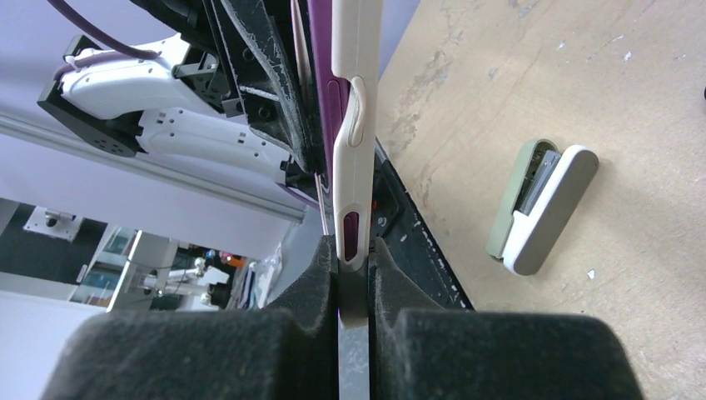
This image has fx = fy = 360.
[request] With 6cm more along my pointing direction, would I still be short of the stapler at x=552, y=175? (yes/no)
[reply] yes
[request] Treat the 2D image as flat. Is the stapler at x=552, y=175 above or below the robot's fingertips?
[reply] above
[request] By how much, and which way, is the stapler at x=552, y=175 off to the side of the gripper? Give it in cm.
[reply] right 14.0cm
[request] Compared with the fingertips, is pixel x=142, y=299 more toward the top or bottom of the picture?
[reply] bottom
